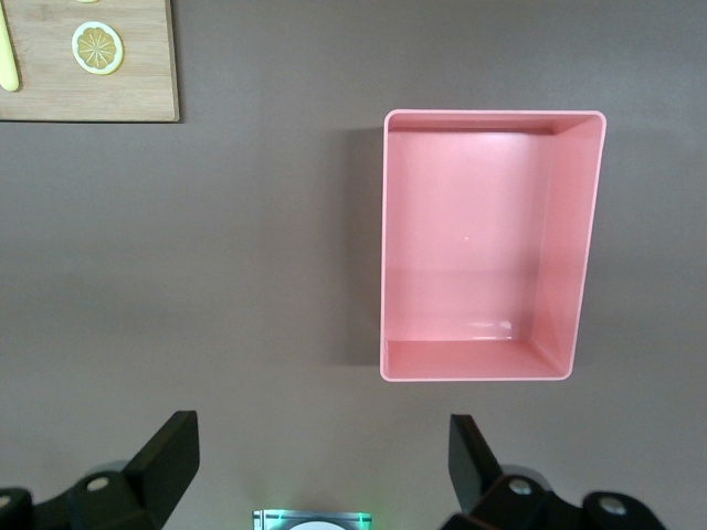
Let me check the distance from the surface at 198,49 to the surface at 164,116. [cm]
Answer: 9.3 cm
Less than 80 cm between the lens and the surface at 320,41?
Answer: yep
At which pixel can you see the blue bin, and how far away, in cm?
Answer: blue bin not visible
